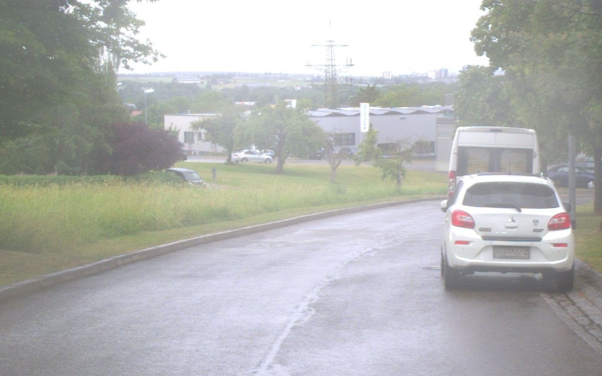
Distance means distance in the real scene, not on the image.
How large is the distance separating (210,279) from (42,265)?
2258 millimetres

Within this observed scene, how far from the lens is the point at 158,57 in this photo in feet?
77.7

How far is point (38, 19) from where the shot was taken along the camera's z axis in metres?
18.6

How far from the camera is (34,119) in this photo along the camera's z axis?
20731 millimetres

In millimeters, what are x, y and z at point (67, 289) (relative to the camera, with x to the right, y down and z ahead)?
(-2890, 1255, 18402)

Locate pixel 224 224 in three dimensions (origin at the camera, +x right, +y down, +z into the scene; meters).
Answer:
(-1.76, 0.84, 34.06)

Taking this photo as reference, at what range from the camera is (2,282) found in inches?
711

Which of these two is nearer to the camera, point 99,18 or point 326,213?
point 99,18

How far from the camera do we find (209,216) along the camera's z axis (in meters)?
33.8

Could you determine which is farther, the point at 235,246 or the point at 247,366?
the point at 235,246

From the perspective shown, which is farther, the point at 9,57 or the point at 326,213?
the point at 326,213

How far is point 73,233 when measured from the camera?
967 inches

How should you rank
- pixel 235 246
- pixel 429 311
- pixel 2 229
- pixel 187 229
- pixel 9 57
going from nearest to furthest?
pixel 429 311, pixel 9 57, pixel 2 229, pixel 235 246, pixel 187 229

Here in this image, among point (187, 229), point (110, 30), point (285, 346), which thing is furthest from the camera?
point (187, 229)

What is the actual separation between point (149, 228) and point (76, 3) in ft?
24.8

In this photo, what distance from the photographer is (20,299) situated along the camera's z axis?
54.0ft

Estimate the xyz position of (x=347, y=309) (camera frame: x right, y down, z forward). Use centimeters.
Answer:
(51, 134, 1636)

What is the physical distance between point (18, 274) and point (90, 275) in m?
1.18

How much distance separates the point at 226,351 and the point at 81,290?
627cm

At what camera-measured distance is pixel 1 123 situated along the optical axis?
792 inches

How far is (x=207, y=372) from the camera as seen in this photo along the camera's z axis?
11.1 metres

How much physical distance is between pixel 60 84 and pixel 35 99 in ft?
2.76

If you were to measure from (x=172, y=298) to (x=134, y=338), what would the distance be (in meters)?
3.78
